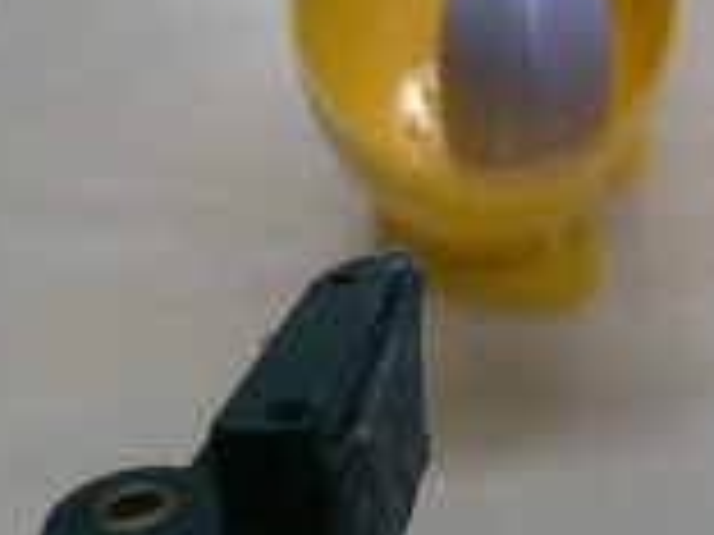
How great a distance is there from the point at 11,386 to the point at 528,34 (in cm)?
11.8

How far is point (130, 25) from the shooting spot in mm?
285

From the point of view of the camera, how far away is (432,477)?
18.2 cm

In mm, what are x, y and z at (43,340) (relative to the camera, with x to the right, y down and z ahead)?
(-59, 14, 211)

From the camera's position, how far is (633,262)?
0.699 ft

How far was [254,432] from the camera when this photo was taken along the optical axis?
2.78 inches

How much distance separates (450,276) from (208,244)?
5.4 cm

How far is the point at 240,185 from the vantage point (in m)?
0.238

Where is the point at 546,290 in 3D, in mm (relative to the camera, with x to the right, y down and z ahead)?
(39, 5, 202)

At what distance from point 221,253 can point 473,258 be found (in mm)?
56

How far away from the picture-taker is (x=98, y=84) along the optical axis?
0.267 m

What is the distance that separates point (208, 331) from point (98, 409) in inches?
0.98

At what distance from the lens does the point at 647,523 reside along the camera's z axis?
0.171 m

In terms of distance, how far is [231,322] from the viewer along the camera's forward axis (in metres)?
0.210

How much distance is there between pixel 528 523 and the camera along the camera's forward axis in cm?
17.4

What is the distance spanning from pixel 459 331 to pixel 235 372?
0.145 ft

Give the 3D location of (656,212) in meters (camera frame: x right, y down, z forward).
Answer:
(0.070, -0.013, 0.224)
